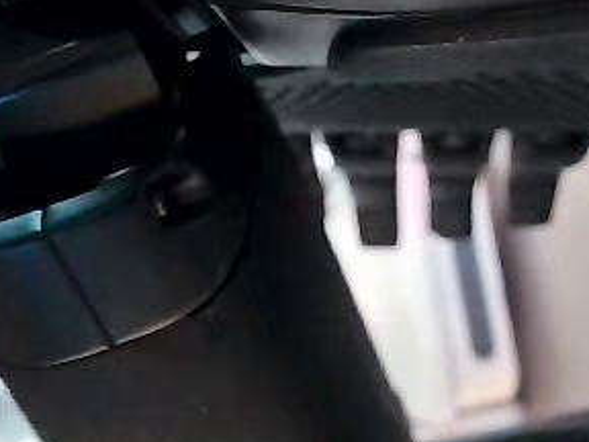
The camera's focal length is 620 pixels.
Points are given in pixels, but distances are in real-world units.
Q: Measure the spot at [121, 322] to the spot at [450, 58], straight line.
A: 44 millimeters
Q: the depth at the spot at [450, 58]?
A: 68 millimeters
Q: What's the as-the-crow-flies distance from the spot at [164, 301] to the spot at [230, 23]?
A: 28 millimeters
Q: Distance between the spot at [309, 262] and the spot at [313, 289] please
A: 3 millimeters
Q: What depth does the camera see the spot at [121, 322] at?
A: 65 millimeters
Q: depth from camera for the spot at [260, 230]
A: 65 millimeters
